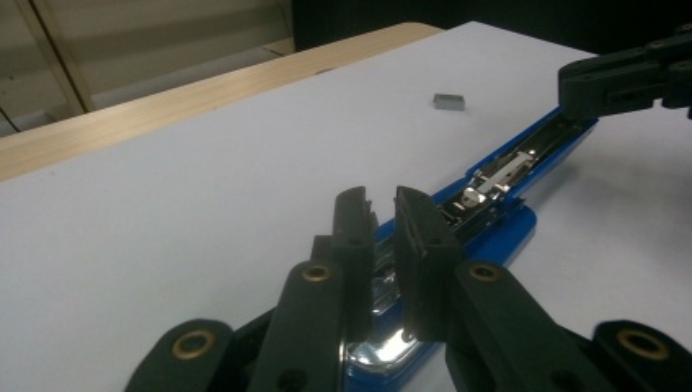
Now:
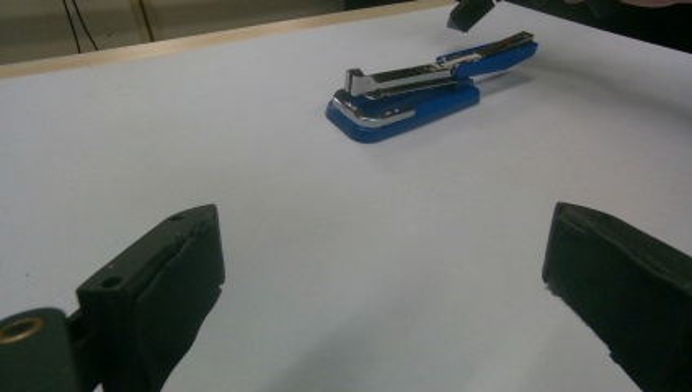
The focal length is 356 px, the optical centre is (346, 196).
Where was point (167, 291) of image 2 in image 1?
on the gripper
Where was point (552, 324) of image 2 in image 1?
out of view
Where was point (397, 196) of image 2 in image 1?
out of view
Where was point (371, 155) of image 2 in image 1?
out of view
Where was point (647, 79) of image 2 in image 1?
out of view
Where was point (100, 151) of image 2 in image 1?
out of view
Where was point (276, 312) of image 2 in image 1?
out of view
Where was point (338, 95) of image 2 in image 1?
[310, 292]
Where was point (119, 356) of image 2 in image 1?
on the gripper
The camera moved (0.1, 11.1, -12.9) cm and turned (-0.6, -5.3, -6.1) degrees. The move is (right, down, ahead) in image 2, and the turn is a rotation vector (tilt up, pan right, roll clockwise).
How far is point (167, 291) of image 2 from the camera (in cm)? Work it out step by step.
In image 1: it moves with the camera, so can't triangulate
Depth by eye ~ 6.6 cm
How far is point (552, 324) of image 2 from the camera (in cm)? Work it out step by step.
In image 1: out of view, so can't triangulate
Depth by eye ~ 16.0 cm
